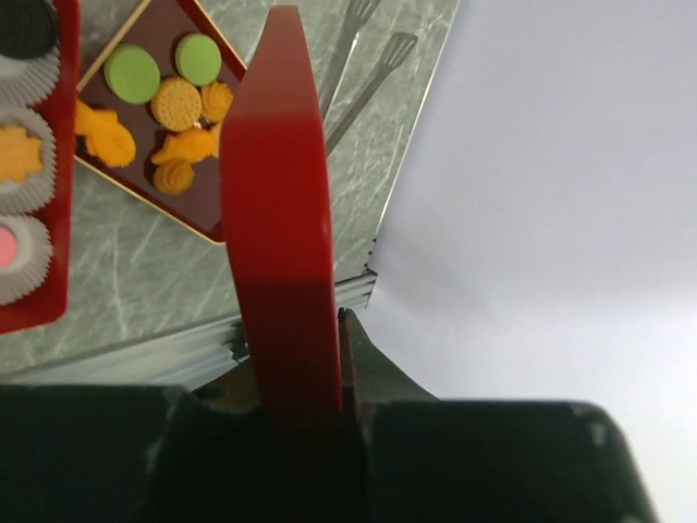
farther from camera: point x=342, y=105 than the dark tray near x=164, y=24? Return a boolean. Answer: True
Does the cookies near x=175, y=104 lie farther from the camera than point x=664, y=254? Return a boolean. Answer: False
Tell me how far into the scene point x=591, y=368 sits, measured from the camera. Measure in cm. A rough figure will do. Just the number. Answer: 73
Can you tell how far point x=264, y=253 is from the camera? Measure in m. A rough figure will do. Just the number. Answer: 0.05
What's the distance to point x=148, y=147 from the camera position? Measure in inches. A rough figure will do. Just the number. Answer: 16
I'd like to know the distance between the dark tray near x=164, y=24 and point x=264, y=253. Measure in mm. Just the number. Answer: 399
